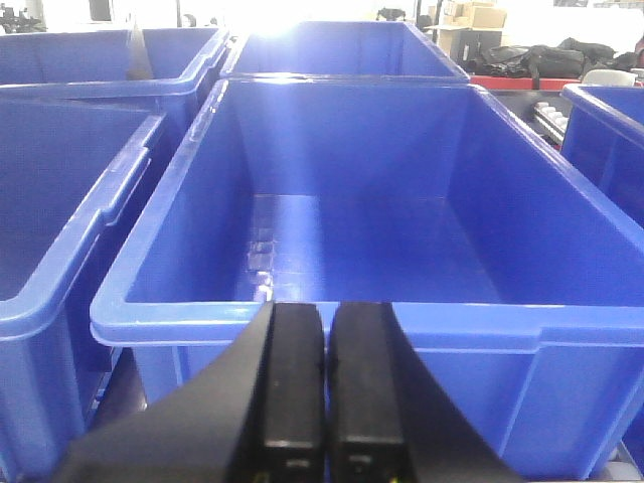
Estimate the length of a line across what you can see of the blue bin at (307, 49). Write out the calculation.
Real size ≈ 34.2 cm
Edges: (233, 48), (444, 53)
Size in the image = √((444 − 233)² + (53 − 48)²) = 211 px
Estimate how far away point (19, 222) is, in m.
0.600
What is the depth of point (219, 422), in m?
0.069
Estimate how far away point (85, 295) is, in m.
0.342
